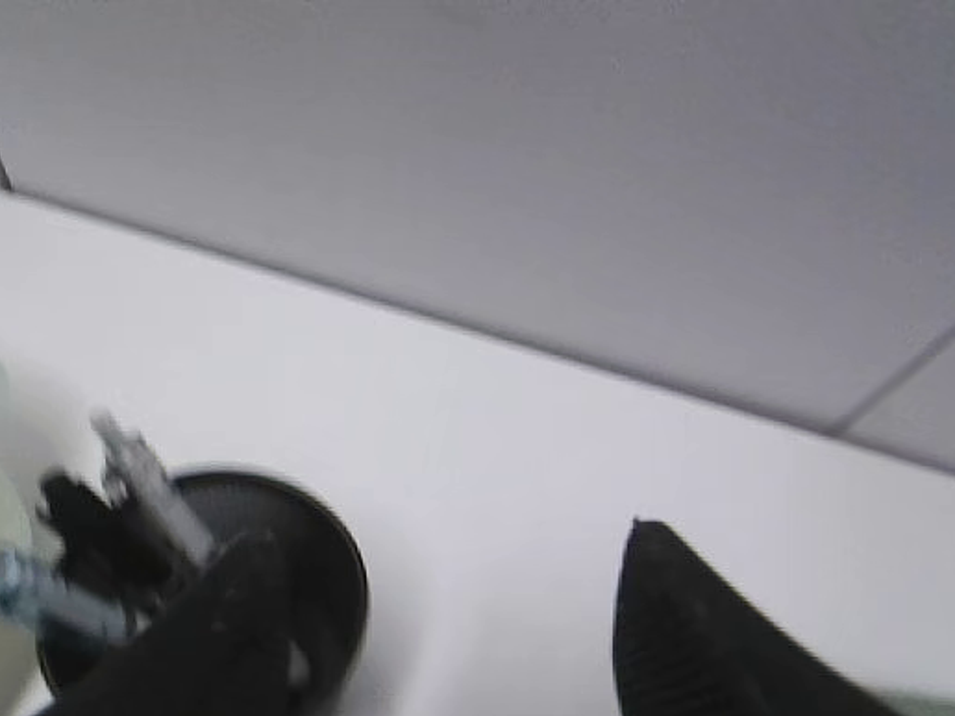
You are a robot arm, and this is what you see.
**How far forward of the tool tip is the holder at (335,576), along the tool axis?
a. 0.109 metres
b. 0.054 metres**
a

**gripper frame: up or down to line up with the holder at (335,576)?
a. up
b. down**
b

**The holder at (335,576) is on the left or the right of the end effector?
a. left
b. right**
a

